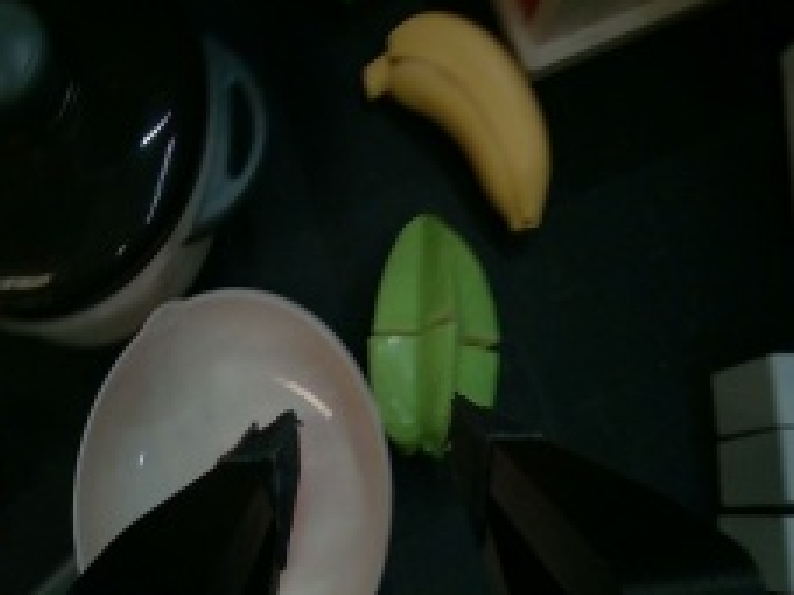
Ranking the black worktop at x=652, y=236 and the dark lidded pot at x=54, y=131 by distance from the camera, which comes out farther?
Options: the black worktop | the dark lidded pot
the black worktop
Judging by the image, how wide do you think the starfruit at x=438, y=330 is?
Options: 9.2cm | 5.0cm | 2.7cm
5.0cm
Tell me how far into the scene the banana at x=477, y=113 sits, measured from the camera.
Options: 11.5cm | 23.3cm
23.3cm
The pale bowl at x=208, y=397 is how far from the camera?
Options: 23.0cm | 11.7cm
23.0cm
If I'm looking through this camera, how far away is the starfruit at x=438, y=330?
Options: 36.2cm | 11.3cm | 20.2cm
20.2cm
